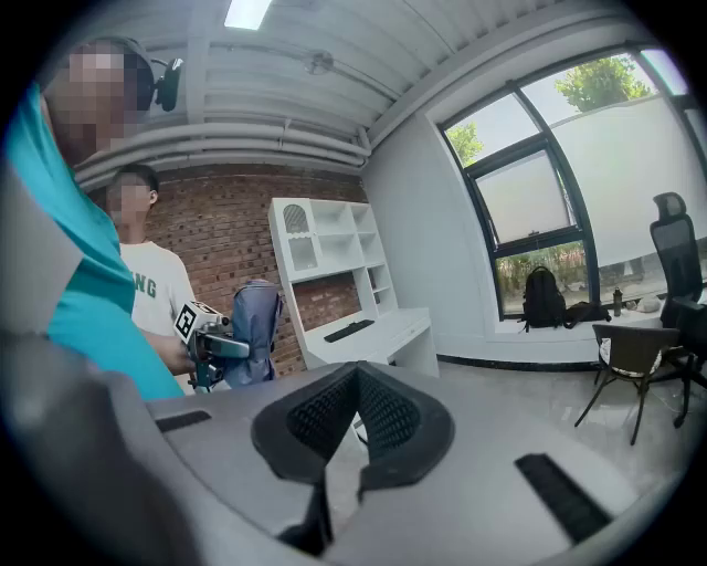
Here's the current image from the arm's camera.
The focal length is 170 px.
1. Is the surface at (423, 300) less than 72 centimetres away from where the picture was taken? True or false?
false
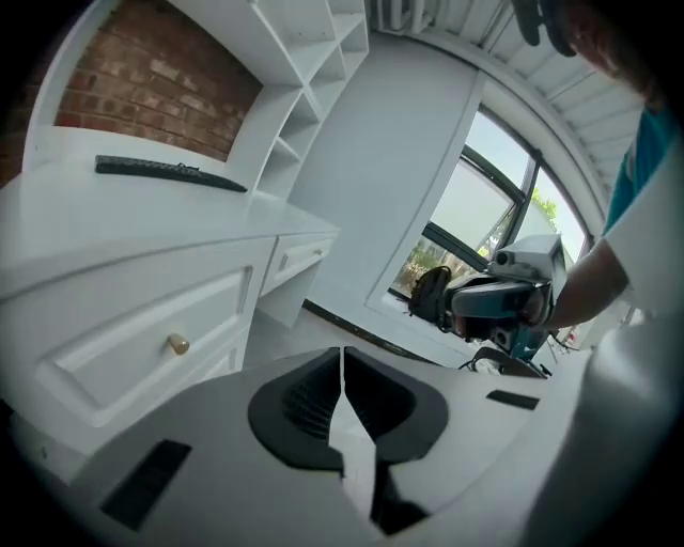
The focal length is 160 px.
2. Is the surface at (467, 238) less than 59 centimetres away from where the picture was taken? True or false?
false
